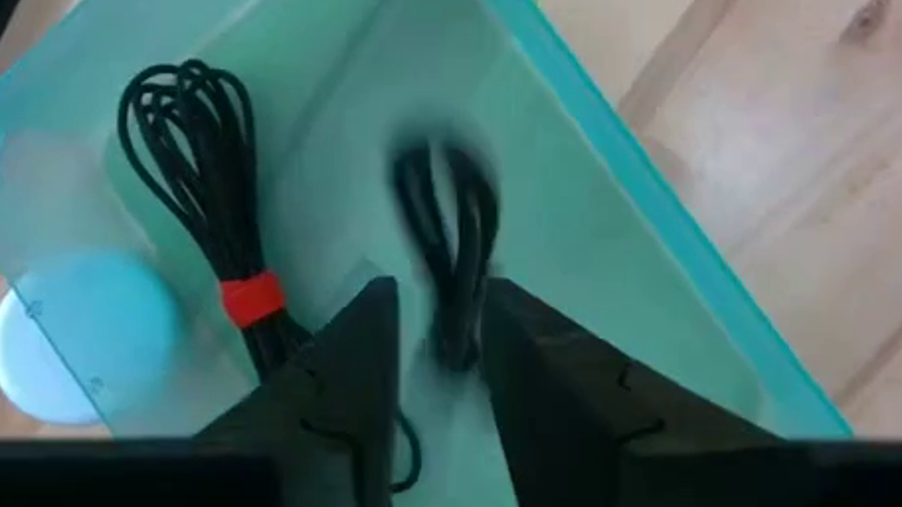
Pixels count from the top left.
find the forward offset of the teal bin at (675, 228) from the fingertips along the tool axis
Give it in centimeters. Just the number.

12

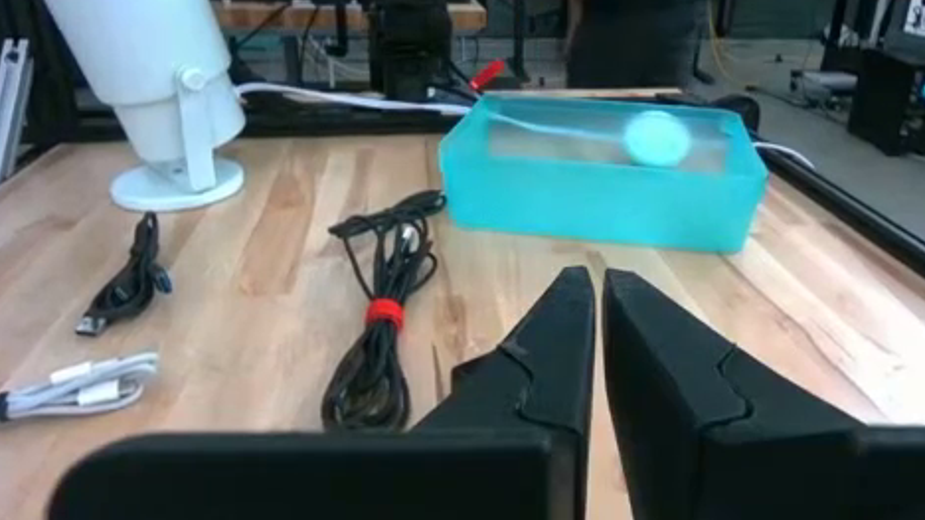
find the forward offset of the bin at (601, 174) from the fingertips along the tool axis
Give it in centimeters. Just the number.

35

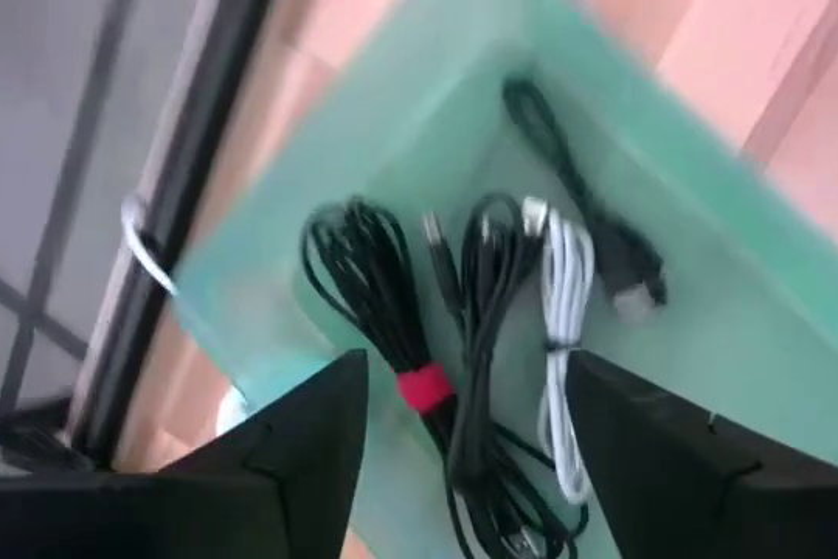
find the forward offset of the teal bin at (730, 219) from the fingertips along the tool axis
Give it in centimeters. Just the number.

12

